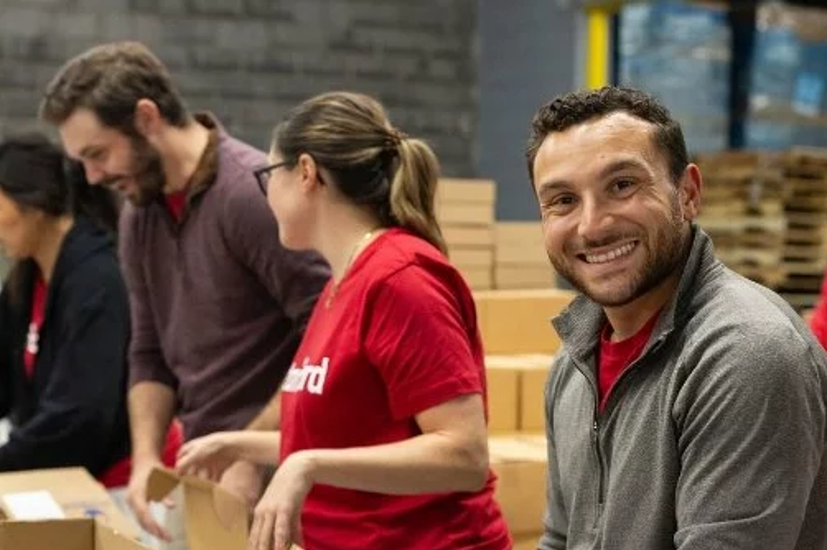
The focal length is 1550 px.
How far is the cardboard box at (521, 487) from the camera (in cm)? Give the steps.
Edge pixels: (516, 435), (526, 539)
Actual span ≈ 24.7 cm
Span in pixels = √((526 − 516)² + (539 − 435)²) = 104 px
Depth = focal length × actual span ÷ span in pixels = 1550 × 24.7 ÷ 104 = 368.1 cm
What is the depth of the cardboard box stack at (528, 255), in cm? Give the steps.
Edge pixels: (524, 221), (524, 289)
Actual span ≈ 20.6 cm
Span in pixels = 289 − 221 = 68 px
Depth = focal length × actual span ÷ span in pixels = 1550 × 20.6 ÷ 68 = 469.6 cm
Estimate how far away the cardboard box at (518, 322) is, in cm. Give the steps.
Edge pixels: (475, 299), (571, 299)
Actual span ≈ 27.1 cm
Span in pixels = 571 − 475 = 96 px
Depth = focal length × actual span ÷ span in pixels = 1550 × 27.1 ÷ 96 = 437.6 cm
